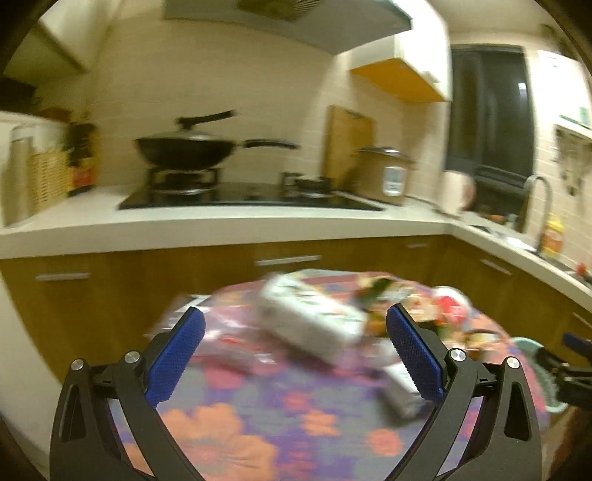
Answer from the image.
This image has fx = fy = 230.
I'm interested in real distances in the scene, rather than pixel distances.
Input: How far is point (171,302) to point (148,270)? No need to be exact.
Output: 8 cm
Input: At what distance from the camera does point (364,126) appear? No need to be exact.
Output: 109 cm
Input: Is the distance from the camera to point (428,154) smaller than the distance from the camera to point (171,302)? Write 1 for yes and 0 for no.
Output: 0
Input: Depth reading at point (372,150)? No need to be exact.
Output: 88 cm
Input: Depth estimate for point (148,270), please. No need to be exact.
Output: 35 cm
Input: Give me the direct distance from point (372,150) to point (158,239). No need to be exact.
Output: 88 cm
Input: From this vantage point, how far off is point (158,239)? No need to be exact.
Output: 33 cm
